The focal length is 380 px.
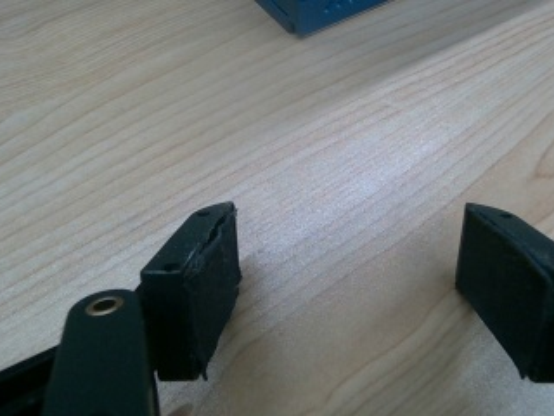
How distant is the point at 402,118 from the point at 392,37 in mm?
47

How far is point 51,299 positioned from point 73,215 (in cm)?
2.7

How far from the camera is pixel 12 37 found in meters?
0.173

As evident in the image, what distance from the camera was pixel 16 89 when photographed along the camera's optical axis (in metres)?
0.156

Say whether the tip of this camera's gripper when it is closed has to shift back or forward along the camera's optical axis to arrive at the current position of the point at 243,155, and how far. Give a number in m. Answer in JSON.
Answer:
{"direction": "forward", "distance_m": 0.019}

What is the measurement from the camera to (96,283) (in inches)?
4.40

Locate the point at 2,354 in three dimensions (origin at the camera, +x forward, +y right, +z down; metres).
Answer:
(0.104, -0.071, 0.038)

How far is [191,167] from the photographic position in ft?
0.426

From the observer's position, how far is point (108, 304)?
0.068 meters

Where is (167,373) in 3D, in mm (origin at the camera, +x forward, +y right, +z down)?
(72, -20, 31)

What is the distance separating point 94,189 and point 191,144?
0.034 metres

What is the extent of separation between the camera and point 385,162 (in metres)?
0.125

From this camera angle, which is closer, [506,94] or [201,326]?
[201,326]

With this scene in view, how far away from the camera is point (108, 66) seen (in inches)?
6.26

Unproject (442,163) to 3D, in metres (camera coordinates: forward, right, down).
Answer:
(0.122, 0.056, -0.015)

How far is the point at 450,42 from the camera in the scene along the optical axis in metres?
0.153

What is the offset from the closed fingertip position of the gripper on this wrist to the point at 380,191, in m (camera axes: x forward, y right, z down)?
(0.007, 0.013, -0.013)

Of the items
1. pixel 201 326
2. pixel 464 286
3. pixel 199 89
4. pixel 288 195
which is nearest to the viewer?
pixel 201 326

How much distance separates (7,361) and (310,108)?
0.386 feet

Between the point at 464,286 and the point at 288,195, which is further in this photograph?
the point at 288,195

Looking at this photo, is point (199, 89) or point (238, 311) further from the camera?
point (199, 89)

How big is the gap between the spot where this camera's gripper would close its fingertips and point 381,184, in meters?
0.022

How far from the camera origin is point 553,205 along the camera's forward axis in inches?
4.38

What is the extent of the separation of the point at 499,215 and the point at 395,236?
0.035 m

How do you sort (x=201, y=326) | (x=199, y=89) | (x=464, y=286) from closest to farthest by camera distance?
(x=201, y=326), (x=464, y=286), (x=199, y=89)

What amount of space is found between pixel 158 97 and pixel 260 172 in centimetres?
5.4

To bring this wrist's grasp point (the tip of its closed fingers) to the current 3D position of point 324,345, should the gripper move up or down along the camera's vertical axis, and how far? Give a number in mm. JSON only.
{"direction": "down", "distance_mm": 28}
